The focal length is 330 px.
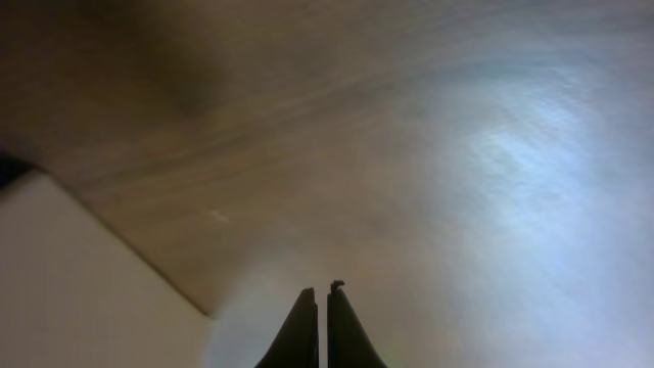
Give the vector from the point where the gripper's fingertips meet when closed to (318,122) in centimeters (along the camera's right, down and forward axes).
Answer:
(-0.2, -6.0, 4.4)

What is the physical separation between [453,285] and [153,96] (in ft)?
0.618

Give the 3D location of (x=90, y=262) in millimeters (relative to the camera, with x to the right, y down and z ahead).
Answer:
(-115, 39, 162)

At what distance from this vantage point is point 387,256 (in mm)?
185

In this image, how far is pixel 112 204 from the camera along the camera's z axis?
0.166 m

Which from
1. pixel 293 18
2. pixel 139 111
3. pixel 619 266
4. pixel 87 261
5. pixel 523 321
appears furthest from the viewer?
pixel 523 321

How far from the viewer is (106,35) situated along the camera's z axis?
120 millimetres

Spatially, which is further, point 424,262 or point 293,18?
point 424,262

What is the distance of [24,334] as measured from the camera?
0.131 meters

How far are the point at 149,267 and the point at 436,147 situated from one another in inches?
6.76

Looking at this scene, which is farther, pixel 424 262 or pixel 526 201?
pixel 424 262

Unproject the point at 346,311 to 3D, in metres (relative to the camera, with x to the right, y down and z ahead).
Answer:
(0.005, 0.030, 0.078)

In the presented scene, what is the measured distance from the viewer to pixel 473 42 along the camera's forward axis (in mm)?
120

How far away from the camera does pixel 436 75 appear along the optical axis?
0.127 metres

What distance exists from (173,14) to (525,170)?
6.27 inches

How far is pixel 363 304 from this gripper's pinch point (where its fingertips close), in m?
0.126

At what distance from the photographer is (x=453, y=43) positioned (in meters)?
0.120

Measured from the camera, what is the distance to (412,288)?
202 millimetres

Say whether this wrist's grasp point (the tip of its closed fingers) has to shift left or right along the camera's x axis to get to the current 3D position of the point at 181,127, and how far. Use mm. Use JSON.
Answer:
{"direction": "left", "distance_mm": 61}

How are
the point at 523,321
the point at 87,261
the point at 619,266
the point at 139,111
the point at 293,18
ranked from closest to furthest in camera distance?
1. the point at 293,18
2. the point at 139,111
3. the point at 87,261
4. the point at 619,266
5. the point at 523,321

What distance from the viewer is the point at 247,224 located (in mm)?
172

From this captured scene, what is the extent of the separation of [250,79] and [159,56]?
0.035m

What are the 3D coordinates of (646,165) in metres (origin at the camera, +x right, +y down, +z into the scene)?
(0.146, -0.008, 0.149)

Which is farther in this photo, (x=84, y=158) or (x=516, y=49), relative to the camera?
(x=84, y=158)

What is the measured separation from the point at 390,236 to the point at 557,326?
0.492ft

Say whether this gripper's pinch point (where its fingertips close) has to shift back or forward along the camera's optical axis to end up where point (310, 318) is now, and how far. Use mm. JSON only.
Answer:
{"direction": "back", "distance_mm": 20}
